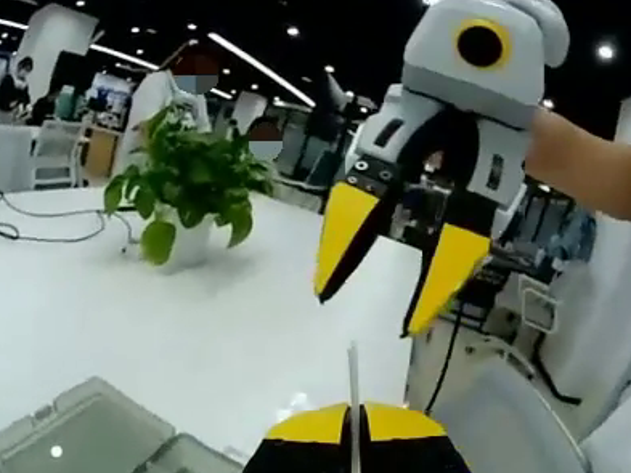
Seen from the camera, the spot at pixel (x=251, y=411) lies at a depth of 345mm.
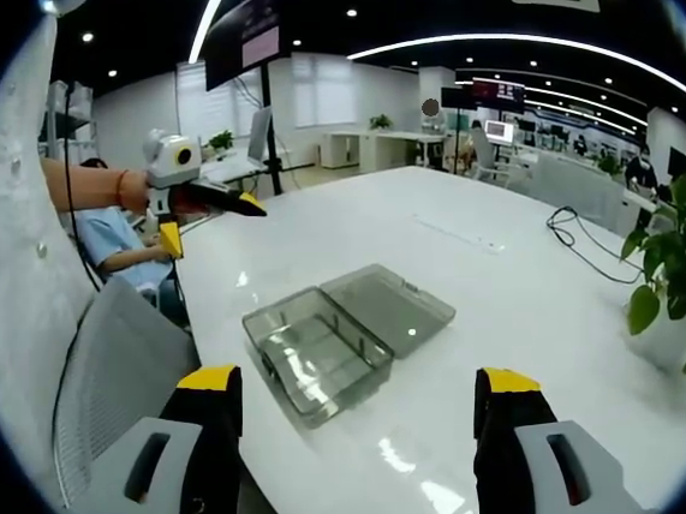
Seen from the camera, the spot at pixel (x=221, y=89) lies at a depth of 3764mm.
